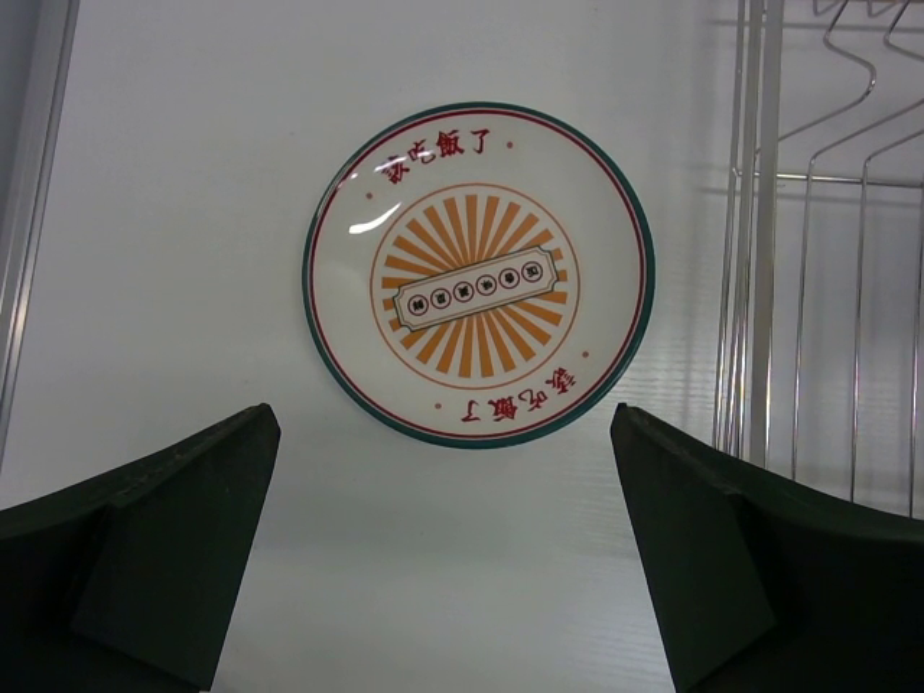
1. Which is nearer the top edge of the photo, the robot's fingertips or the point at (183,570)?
The robot's fingertips are closer to the top edge than the point at (183,570).
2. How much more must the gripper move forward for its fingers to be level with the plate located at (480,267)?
The plate located at (480,267): 17 centimetres.
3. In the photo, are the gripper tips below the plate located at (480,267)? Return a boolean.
True.
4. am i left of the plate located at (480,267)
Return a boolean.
True
